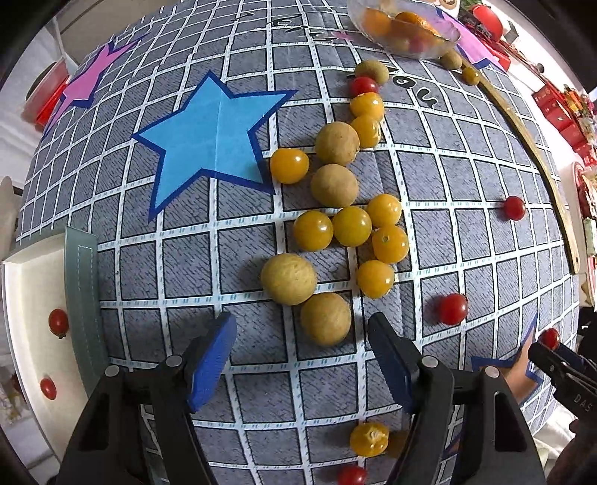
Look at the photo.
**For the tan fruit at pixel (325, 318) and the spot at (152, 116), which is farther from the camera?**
the spot at (152, 116)

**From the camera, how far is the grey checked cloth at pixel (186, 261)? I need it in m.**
~0.125 meters

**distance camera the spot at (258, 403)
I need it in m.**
~0.116 meters

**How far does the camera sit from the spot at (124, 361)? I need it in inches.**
~4.5 inches

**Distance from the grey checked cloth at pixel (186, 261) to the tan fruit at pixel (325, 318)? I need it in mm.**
~86 millimeters

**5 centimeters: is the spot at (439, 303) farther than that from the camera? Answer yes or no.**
yes

